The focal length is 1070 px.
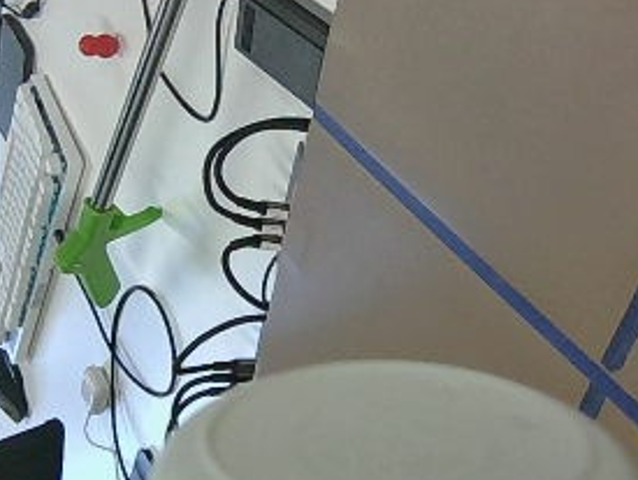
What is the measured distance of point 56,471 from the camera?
3.234ft

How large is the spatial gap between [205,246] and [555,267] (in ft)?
1.597

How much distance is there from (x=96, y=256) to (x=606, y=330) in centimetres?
58.1

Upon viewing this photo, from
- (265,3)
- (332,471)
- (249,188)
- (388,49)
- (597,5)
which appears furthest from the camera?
(249,188)

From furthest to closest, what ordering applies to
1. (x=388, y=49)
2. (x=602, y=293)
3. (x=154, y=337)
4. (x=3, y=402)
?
(x=3, y=402) → (x=154, y=337) → (x=388, y=49) → (x=602, y=293)

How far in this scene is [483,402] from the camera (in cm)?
12.5

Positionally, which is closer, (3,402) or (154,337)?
(154,337)

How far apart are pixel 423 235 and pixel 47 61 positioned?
0.695 metres

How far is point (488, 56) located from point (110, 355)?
76.8 cm

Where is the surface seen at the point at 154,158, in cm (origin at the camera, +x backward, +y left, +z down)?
(-98.4, 15.2, -7.5)

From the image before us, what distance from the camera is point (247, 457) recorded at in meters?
0.113

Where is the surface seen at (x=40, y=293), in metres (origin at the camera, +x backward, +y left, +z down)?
(-1.325, 0.345, 0.066)

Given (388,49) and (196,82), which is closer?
(388,49)

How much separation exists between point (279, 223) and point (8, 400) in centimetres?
86.6

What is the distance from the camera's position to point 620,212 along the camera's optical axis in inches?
18.23

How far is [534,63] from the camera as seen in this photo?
483 millimetres

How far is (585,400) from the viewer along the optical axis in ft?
1.654

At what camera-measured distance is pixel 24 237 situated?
1.259 m

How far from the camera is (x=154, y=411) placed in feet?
3.649

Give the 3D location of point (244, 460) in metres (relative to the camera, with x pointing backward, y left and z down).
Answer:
(-0.112, 0.008, 0.023)

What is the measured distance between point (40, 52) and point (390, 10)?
701 millimetres

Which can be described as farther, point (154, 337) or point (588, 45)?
point (154, 337)

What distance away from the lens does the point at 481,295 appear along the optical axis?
55.0 centimetres
